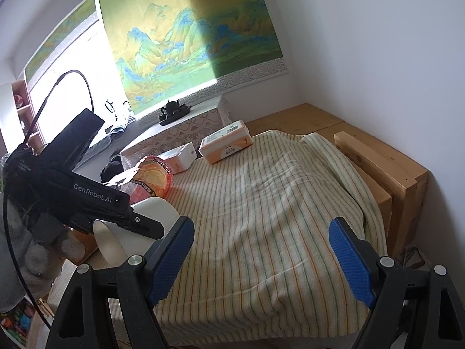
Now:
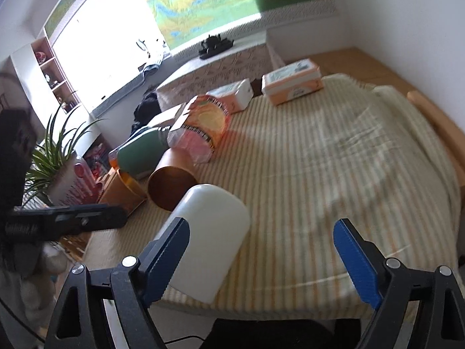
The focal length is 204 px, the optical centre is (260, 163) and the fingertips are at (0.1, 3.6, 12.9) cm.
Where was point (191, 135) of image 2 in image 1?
[141, 191]
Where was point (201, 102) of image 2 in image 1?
[148, 162]
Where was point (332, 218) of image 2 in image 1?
[239, 246]
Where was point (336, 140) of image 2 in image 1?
[253, 186]
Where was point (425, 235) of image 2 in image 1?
[325, 249]
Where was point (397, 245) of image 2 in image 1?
[295, 261]
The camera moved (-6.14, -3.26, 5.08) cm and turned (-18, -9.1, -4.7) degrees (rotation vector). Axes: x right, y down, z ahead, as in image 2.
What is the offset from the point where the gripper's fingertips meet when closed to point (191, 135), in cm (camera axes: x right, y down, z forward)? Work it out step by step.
In image 1: (141, 191)
Lens distortion: too large to triangulate
Depth ~ 28.5 cm
Right of the camera ~ -10.2 cm
Down from the camera ~ -4.2 cm
Offset = (right, down, depth) - fingertips = (-10.2, -4.2, 28.5) - (0.1, 3.6, 12.9) = (-10.3, -7.8, 15.6) cm
Between the fingers? no
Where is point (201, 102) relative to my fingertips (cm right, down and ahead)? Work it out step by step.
In image 1: (148, 162)
Lens distortion: too large to triangulate
Depth ~ 31.3 cm
Right of the camera ~ -9.6 cm
Down from the camera ~ -10.0 cm
Offset = (right, down, depth) - fingertips = (-9.6, -10.0, 31.3) - (0.1, 3.6, 12.9) = (-9.7, -13.6, 18.4) cm
Between the fingers? no
